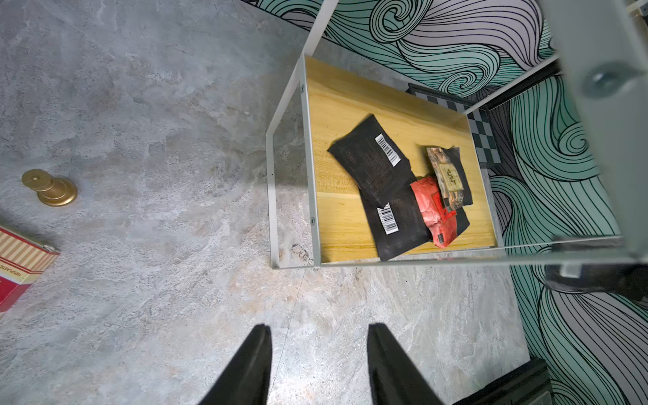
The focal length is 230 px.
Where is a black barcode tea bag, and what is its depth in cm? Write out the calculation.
Location: (368, 154)
Endpoints: (350, 132), (397, 191)
Apparent span = sqrt((397 - 350)^2 + (191 - 132)^2) = 75 px
Real span ≈ 7.7 cm
Distance = focal length * real span / apparent span = 230 * 7.7 / 75 = 23.6 cm
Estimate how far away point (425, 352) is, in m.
0.43
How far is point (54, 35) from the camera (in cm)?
27.2
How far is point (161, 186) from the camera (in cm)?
29.0
